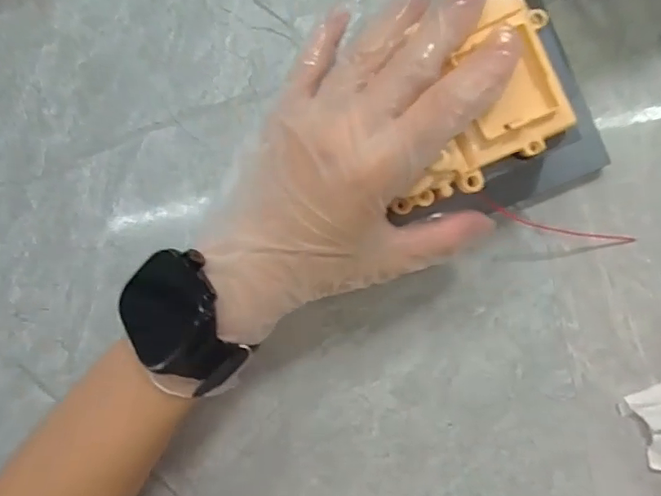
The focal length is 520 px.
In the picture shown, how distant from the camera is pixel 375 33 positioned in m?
0.224

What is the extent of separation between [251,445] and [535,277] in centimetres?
18.6

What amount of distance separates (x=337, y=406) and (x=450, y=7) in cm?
21.4

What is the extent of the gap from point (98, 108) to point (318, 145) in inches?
6.33

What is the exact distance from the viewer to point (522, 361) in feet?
0.976

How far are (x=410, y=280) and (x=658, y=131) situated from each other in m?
0.152

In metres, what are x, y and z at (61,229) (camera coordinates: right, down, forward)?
(-0.162, -0.011, 0.301)

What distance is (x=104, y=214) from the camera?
300 millimetres

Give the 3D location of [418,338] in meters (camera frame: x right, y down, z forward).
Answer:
(0.048, 0.051, 0.297)

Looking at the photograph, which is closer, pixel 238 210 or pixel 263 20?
pixel 238 210

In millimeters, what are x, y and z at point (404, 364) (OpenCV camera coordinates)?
(40, 65, 298)

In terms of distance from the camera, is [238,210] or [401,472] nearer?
[238,210]

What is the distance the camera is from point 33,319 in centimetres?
30.6

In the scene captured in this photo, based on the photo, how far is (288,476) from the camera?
30.6 cm

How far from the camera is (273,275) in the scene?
22.5 centimetres

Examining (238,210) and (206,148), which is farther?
(206,148)

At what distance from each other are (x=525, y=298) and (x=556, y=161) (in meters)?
0.076

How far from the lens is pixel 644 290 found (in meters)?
0.293

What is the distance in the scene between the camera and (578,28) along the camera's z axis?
28.2cm

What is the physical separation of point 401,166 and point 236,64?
5.42 inches

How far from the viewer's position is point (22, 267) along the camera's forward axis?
0.303 metres
